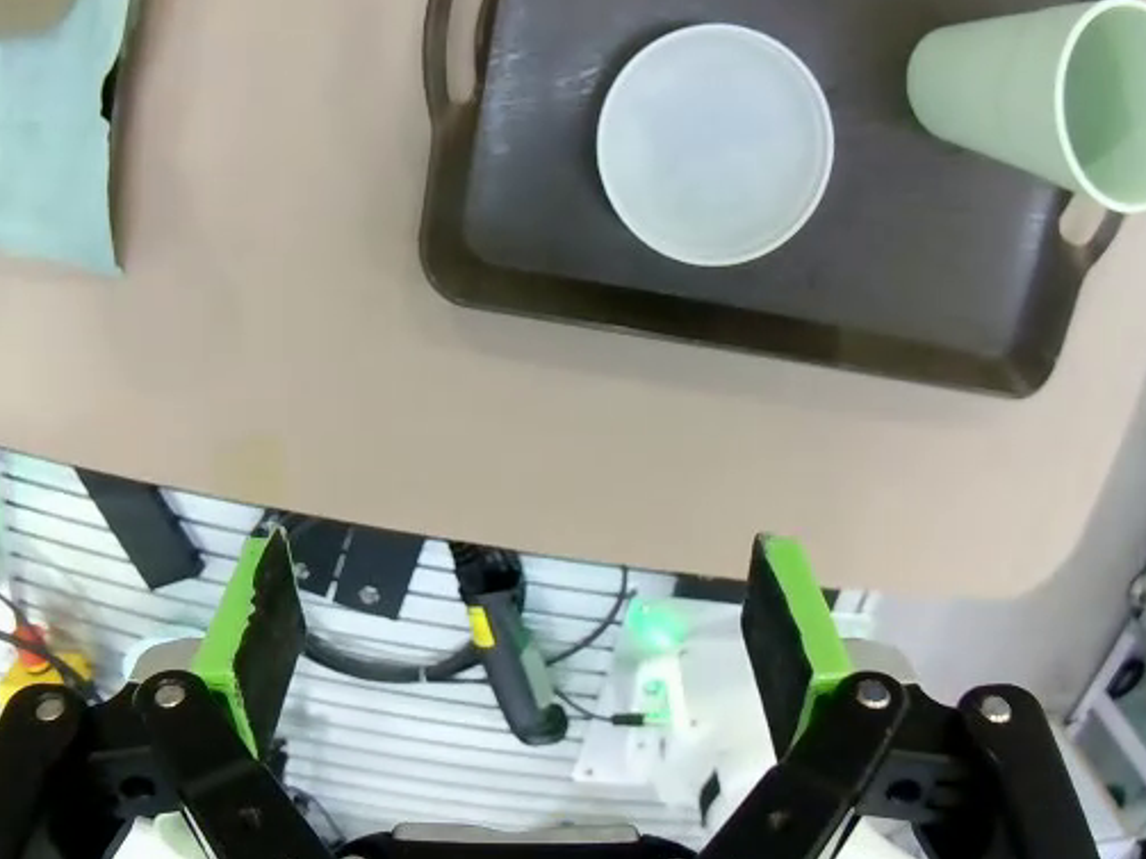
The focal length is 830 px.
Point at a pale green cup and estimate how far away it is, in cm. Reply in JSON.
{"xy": [1049, 87], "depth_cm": 26.1}
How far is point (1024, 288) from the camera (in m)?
0.45
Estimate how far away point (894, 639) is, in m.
1.63
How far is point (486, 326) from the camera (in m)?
0.46
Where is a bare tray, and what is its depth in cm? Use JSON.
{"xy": [547, 267], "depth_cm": 44.7}
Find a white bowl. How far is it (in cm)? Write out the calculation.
Location: (718, 146)
Edges: (715, 23), (715, 265)
Size in pixels = 265 − 23 = 242 px
Physical size ≈ 11.5 cm
Distance = focal length × physical size ÷ size in pixels = 830 × 11.5 ÷ 242 = 39.4 cm
